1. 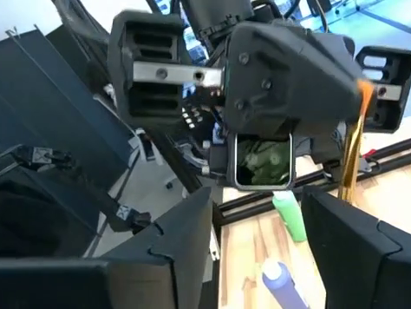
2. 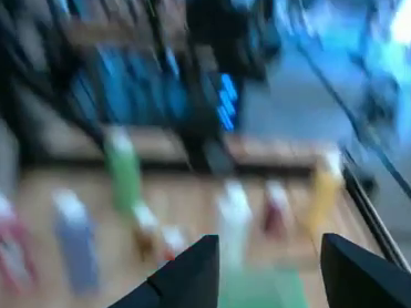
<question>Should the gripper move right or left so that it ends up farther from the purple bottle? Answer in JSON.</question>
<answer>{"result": "right"}</answer>
